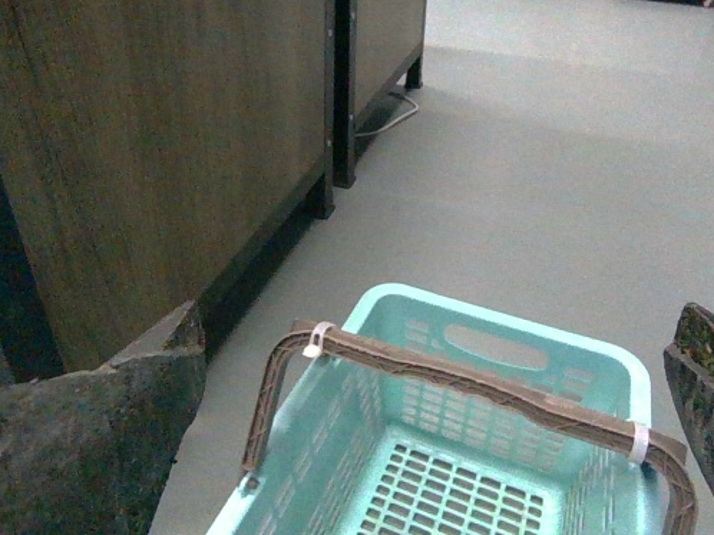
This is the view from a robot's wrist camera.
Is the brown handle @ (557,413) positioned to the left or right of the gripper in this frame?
right
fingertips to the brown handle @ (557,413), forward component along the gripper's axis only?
roughly 14.7cm
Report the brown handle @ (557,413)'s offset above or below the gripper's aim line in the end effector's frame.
20.5cm down
